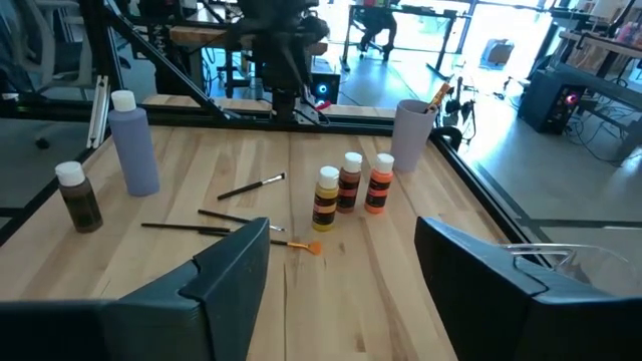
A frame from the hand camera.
the small brown bottle near (78, 199) side-to-side offset from the jaws (centimeters; positive means right): -32.4
fingers to the small brown bottle near (78, 199) forward along the gripper's pointing direction (centimeters): 28.5
